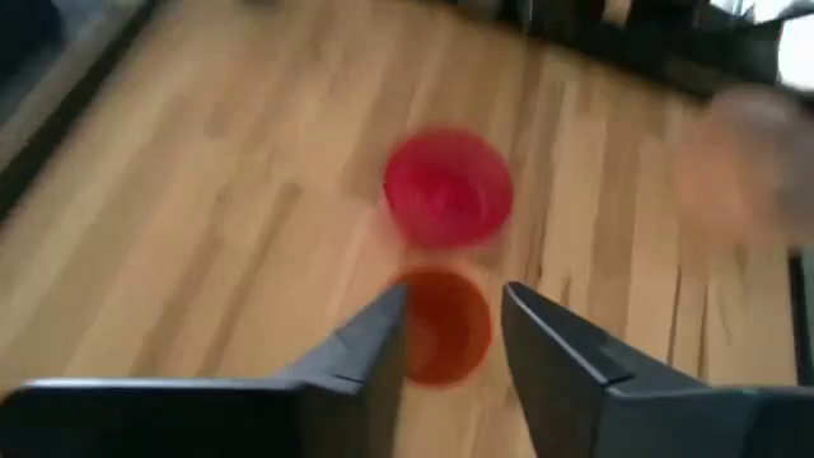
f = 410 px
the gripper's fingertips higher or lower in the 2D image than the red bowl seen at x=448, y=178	lower
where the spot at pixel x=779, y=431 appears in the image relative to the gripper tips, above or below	below
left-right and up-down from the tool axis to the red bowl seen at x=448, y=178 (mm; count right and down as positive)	[25, 31]
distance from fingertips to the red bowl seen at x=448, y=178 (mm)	297
